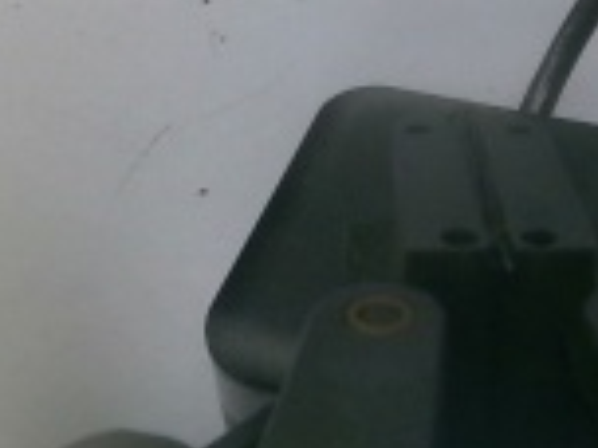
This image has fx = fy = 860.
Find the depth of point 76,355. I need it in cm. 17.8
What's the camera depth reading for point 395,17 in cm? 25.1
Report the depth value at point 340,414. I need it in cm. 6.2
Give me the depth of point 269,163. I need it in cm. 21.2
Given point 572,387 and point 328,269, return the one closer to the camera. point 572,387
Point 68,328: less than 45cm from camera? (Y/N) Y.
